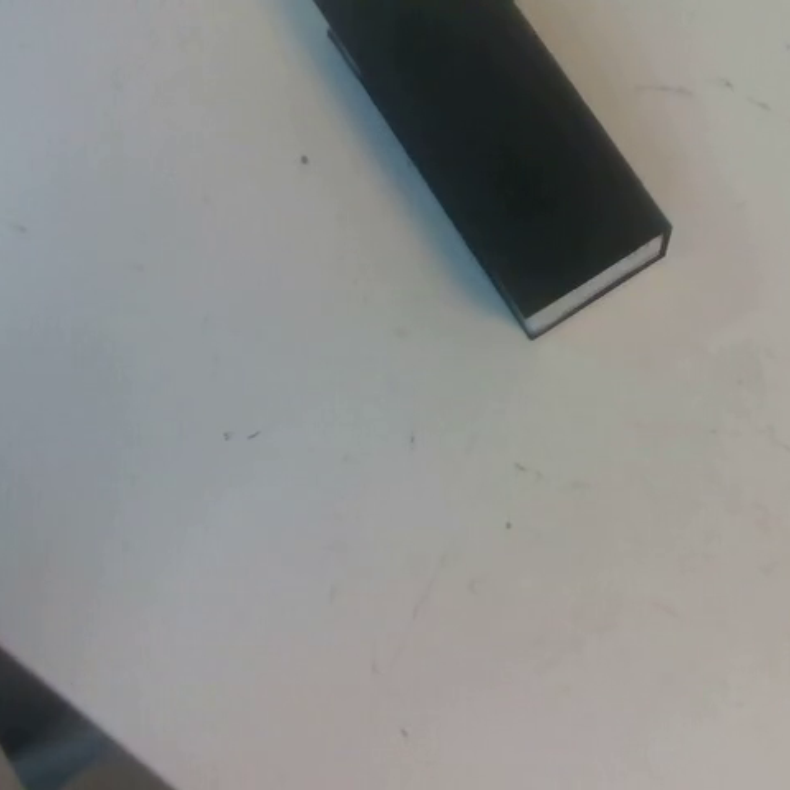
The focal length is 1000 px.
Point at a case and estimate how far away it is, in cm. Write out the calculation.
Location: (494, 139)
Endpoints: (420, 174), (567, 76)
Span in pixels = √((567 − 420)² + (174 − 76)²) = 177 px
Physical span ≈ 7.0 cm
Distance from the camera = focal length × physical span ÷ span in pixels = 1000 × 7.0 ÷ 177 = 39.5 cm
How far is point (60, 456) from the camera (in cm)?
45.0
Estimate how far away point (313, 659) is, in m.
0.421
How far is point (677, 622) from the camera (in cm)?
40.4
